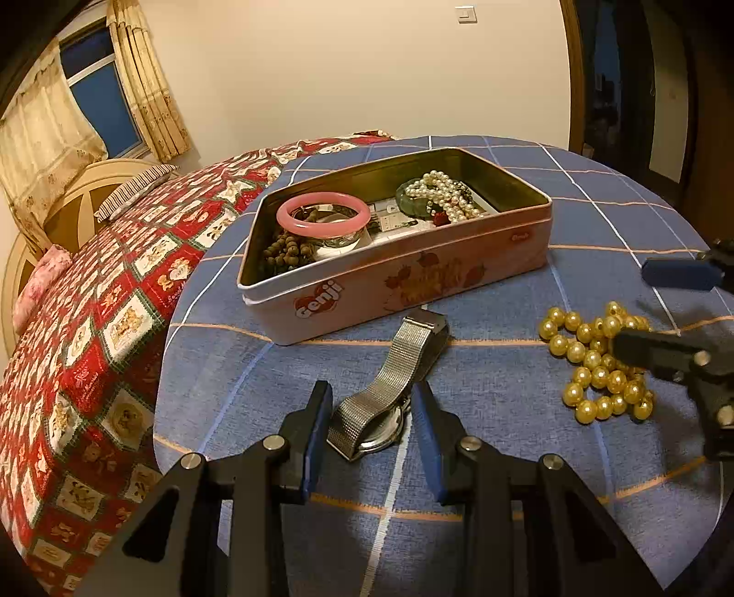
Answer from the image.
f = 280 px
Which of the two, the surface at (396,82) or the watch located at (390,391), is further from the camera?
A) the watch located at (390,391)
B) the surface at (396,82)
B
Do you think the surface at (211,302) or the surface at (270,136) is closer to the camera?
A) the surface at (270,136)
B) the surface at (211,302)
B
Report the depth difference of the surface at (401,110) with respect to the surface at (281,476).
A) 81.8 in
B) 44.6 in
B
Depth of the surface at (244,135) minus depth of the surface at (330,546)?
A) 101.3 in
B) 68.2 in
B
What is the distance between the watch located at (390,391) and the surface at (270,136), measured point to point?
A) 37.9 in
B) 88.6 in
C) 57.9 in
B
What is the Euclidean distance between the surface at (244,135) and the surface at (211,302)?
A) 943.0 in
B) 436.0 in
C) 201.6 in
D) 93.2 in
D
